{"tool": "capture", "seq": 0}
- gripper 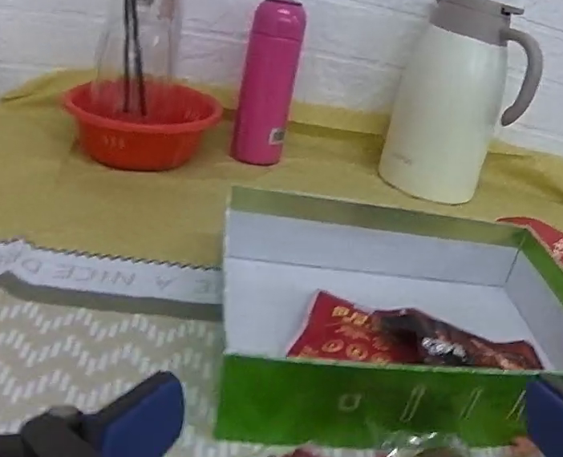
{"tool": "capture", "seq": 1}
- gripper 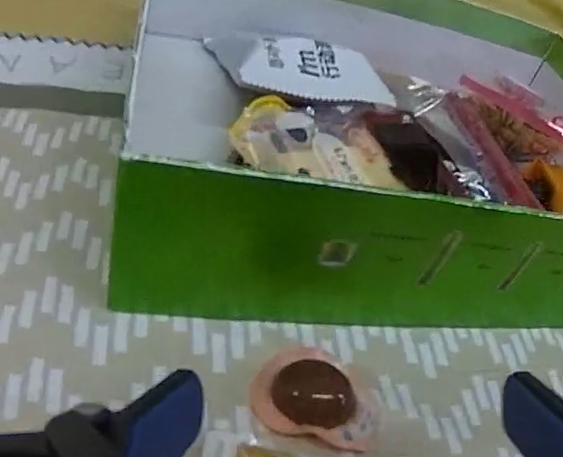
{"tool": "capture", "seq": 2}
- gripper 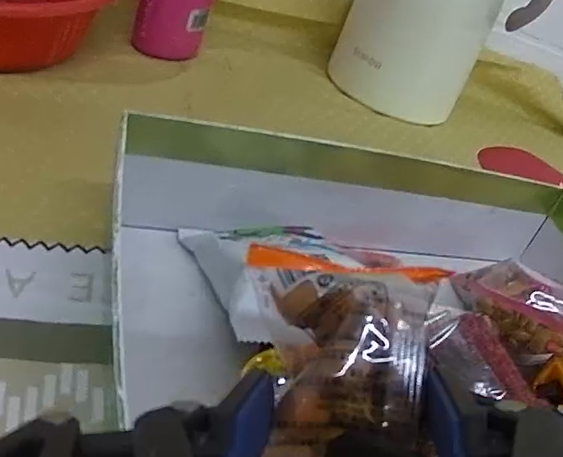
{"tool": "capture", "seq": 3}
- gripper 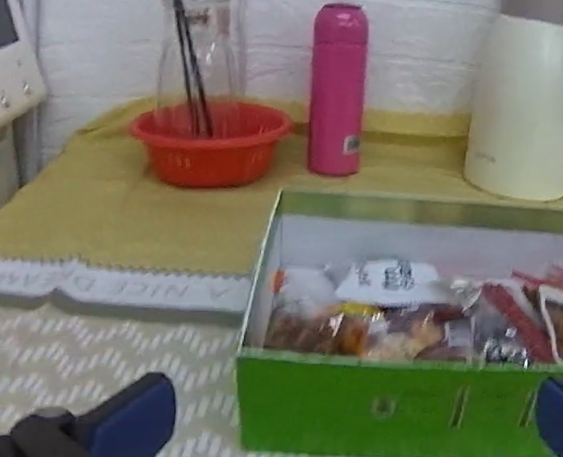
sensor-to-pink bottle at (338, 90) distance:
65.8 centimeters
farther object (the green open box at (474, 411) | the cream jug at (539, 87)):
the cream jug
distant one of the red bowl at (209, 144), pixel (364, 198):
the red bowl at (209, 144)
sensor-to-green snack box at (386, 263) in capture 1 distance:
20.2 centimeters
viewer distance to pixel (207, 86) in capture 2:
47.6 centimeters
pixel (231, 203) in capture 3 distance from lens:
61.3 centimeters
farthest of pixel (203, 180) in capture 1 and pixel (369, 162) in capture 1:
pixel (369, 162) in capture 1
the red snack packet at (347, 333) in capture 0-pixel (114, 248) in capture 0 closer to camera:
the red snack packet at (347, 333) in capture 0
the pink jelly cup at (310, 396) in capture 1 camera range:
18.9 centimeters
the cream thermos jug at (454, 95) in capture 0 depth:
67.0 centimeters
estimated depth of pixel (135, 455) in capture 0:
11.8 centimeters
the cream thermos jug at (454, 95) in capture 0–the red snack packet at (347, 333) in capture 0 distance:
37.5 centimeters
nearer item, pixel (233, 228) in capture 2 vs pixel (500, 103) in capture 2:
pixel (233, 228) in capture 2
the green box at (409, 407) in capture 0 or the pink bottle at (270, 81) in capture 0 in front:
the green box
